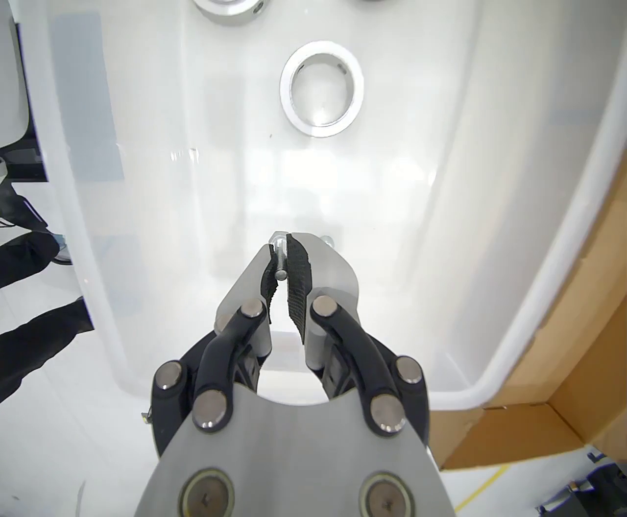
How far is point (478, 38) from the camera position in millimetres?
133

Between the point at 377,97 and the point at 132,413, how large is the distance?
1974mm

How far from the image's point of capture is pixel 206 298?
21.0 centimetres

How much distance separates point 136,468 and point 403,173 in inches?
104.61

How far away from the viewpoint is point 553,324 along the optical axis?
9.01 inches

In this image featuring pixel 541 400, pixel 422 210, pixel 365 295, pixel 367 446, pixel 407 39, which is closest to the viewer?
pixel 367 446

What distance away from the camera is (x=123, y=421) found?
1.429 meters

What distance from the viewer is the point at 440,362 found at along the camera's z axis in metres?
0.147

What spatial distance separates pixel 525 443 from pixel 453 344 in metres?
0.254

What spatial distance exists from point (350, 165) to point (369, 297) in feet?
0.379

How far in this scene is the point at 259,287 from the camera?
0.326ft

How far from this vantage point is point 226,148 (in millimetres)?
159

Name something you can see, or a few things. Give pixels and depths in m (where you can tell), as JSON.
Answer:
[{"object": "silver ring", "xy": [323, 96]}, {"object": "clear plastic tray", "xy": [534, 288]}, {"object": "small silver bolt", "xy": [278, 263], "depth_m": 0.124}]

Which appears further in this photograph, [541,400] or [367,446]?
[541,400]

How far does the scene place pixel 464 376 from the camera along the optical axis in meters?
0.129

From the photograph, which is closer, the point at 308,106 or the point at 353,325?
the point at 353,325

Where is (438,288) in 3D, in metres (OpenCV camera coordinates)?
(0.124, 0.036, 0.209)

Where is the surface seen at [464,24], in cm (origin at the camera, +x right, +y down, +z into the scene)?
(10.0, -13.7, 13.1)
